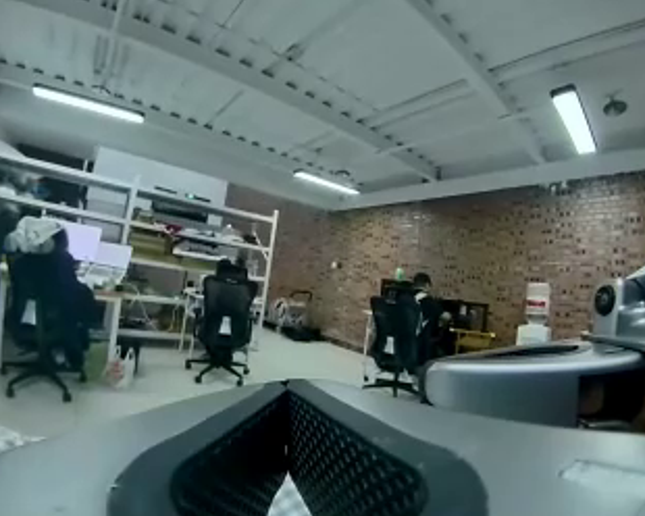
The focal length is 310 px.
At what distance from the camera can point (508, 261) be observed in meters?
3.583

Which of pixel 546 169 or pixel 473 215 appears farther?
pixel 473 215

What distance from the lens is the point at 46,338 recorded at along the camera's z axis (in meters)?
1.532

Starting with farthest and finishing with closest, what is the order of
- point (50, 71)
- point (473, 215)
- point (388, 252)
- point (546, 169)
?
point (388, 252) > point (473, 215) > point (546, 169) > point (50, 71)

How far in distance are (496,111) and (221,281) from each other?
9.560 ft

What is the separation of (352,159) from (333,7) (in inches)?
104.48

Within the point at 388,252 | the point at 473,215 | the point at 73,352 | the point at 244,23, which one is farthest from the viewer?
the point at 388,252

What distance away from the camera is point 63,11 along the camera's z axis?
1367 millimetres

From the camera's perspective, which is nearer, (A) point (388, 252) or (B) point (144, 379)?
(B) point (144, 379)

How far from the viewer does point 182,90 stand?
2785 mm

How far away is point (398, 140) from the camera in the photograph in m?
3.645

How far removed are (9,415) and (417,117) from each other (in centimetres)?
410.4

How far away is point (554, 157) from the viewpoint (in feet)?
10.663

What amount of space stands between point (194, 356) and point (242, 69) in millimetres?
2925

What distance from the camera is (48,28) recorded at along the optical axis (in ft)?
5.400

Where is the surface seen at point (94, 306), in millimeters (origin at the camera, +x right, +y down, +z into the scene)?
(-1552, 380, 1834)

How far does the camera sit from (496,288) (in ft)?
12.022

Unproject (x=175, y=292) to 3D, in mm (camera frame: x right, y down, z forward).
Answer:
(-1852, 473, 3740)

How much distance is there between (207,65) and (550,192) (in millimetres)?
3843

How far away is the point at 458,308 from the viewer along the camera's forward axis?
356.4cm

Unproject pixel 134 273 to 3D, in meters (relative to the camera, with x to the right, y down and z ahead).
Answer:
(-2.249, 0.234, 3.379)

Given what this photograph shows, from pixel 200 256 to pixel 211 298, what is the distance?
105.0 centimetres

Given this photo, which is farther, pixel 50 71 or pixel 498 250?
pixel 498 250
